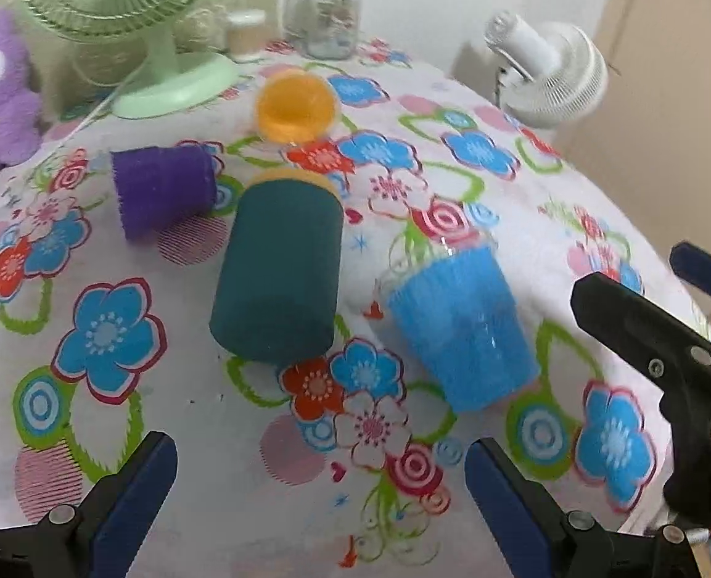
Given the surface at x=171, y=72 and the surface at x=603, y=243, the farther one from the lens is the surface at x=171, y=72.
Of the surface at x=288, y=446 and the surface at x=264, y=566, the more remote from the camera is the surface at x=288, y=446.
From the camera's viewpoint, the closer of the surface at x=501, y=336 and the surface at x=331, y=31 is the surface at x=501, y=336.
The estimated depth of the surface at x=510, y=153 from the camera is 0.376 m.
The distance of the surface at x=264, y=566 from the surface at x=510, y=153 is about 0.425 m.
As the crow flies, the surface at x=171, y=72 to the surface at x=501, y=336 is 0.470 m.
